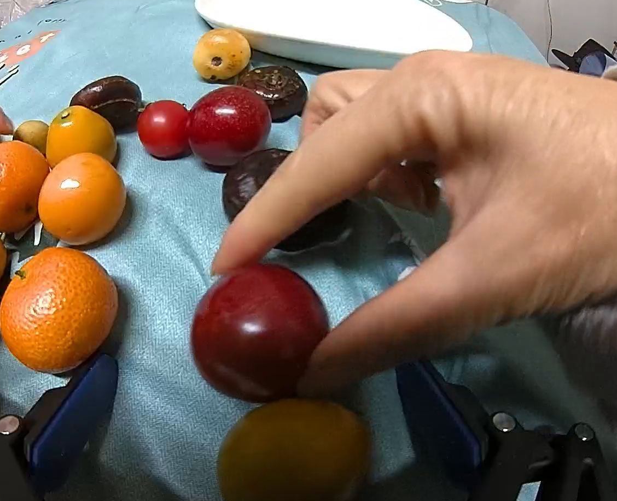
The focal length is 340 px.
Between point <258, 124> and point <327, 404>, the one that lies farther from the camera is point <258, 124>.
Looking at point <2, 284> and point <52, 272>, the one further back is point <2, 284>.
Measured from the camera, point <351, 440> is 0.07 m away.
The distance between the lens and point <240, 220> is 0.10 m.
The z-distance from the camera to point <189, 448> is 0.09 m.
